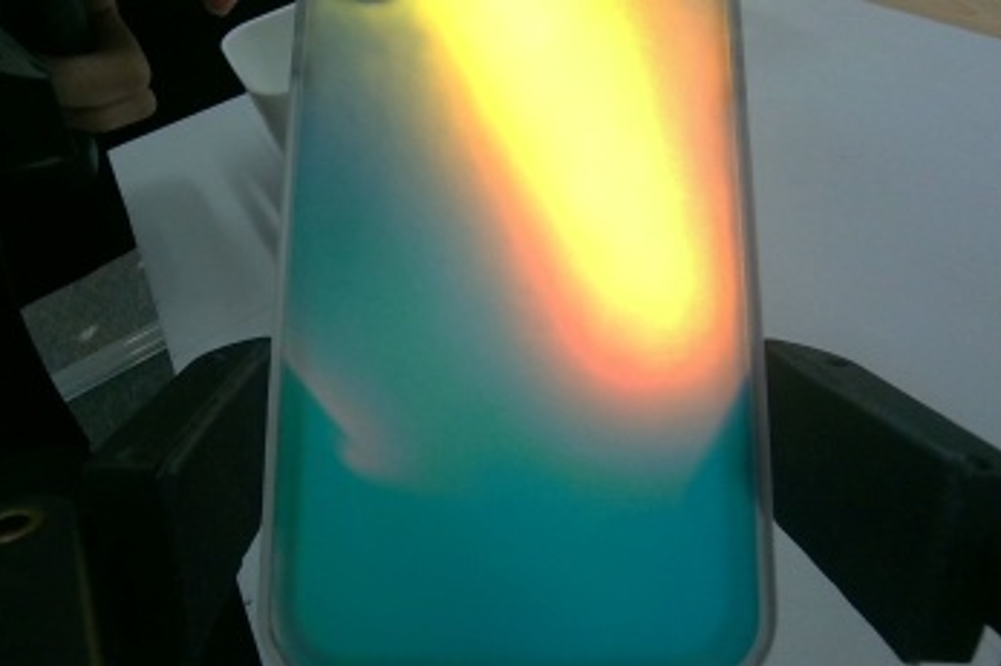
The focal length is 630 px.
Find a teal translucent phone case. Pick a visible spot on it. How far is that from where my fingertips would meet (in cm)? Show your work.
Where the fingertips would meet: pixel (504, 382), depth ~ 11.2 cm
Teal translucent phone case: pixel (517, 534), depth ~ 7.7 cm
Ahead = object depth - fingertip depth = 7.7 - 11.2 = -3.5 cm
Right of the fingertips ~ -0.1 cm
Down from the fingertips ~ 1.7 cm
Total distance = sqrt(ahead**2 + right**2 + down**2) = sqrt((-3.5)**2 + (-0.1)**2 + 1.7**2) = 3.9 cm
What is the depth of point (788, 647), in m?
0.20
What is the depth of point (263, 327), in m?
0.34
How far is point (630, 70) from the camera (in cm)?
8.8
